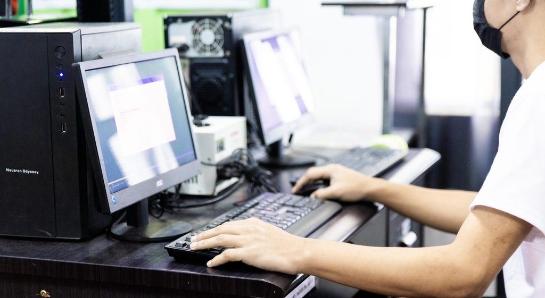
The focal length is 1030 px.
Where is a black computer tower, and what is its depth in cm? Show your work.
Position in the image: (216, 54)
Edge pixels: (207, 113), (222, 14)
Apparent span = √((222 - 207)² + (113 - 14)²) = 100 px
Real span ≈ 26.5 cm
Distance = focal length × real span / apparent span = 1030 × 26.5 / 100 = 272.9 cm
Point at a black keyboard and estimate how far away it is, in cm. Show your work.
Position in the image: (267, 212)
Edge pixels: (164, 246), (338, 204)
Apparent span = √((338 - 164)² + (246 - 204)²) = 179 px
Real span ≈ 37.1 cm
Distance = focal length × real span / apparent span = 1030 × 37.1 / 179 = 213.5 cm
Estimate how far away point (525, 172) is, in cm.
177.3
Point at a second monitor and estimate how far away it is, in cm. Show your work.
Position in the image: (278, 91)
Edge pixels: (273, 31), (286, 166)
Apparent span = √((286 - 273)² + (166 - 31)²) = 136 px
Real span ≈ 35.6 cm
Distance = focal length × real span / apparent span = 1030 × 35.6 / 136 = 269.6 cm
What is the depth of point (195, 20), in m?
2.690
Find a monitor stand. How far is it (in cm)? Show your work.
Position in the image: (148, 226)
Edge pixels: (113, 226), (192, 229)
Apparent span = √((192 - 113)² + (229 - 226)²) = 79 px
Real span ≈ 16.1 cm
Distance = focal length × real span / apparent span = 1030 × 16.1 / 79 = 209.9 cm
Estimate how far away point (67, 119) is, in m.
1.993
